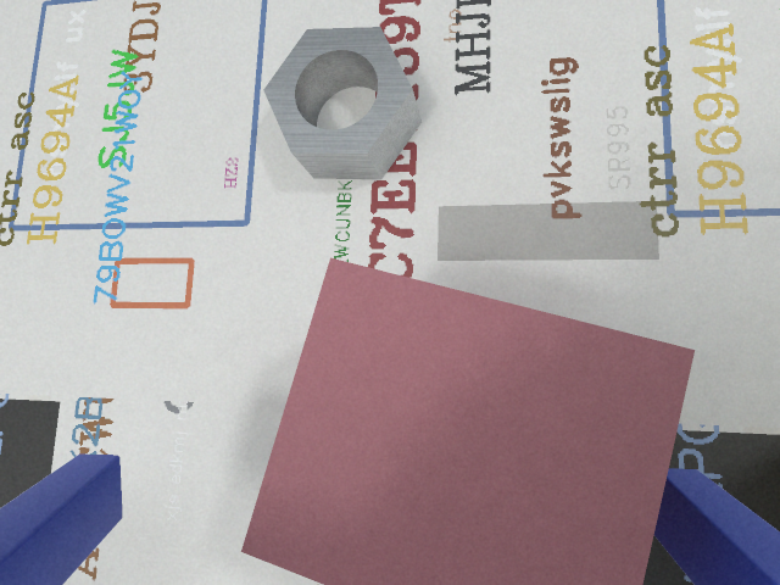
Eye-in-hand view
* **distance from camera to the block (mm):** 78
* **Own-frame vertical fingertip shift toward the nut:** up
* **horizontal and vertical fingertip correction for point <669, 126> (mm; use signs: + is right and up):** 67, 68
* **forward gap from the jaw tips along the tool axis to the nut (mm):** 60
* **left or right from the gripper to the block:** right
